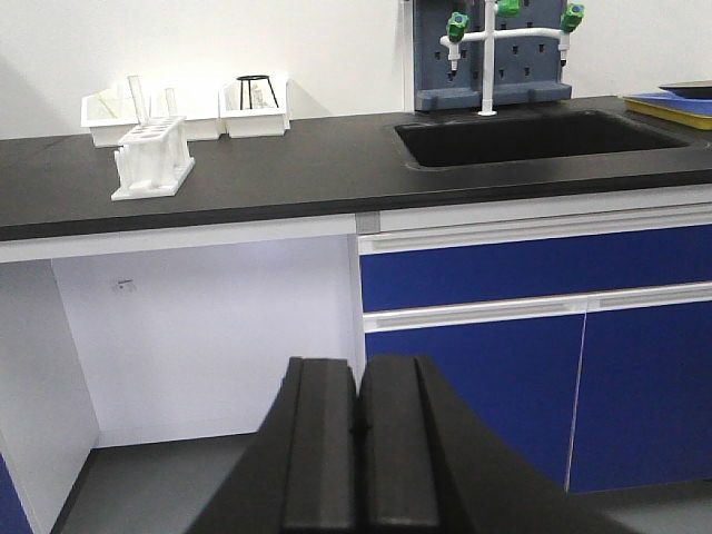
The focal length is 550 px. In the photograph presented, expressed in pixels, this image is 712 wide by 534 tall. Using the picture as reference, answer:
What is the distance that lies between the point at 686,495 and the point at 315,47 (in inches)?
54.85

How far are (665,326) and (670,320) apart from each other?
1.3 cm

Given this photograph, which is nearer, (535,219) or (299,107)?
(535,219)

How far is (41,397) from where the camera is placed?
1.178 metres

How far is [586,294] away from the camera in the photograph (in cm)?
97.0

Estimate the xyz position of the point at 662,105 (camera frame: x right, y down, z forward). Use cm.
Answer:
(68.9, -32.6, 125.3)

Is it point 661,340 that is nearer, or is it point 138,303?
point 661,340

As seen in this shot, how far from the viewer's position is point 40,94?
1477 millimetres

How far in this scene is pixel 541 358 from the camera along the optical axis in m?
1.008

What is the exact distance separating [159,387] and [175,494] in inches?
10.14

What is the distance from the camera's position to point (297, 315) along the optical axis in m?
1.362

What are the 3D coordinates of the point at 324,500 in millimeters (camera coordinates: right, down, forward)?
(-4, 33, 74)

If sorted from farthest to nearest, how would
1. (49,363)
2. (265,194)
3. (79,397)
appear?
(79,397) → (49,363) → (265,194)

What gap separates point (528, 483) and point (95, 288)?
1375 millimetres

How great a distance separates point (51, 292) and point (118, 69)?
24.22 inches

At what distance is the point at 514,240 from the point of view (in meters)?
0.920

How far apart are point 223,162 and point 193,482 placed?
31.13 inches

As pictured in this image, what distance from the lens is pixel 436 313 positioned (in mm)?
959

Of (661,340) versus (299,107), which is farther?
(299,107)

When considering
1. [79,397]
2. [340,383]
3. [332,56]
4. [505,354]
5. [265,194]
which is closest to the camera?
[340,383]

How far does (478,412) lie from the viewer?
1043 mm

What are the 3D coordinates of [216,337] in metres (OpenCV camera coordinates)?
(-0.347, 0.219, 1.368)

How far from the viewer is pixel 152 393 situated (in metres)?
1.414
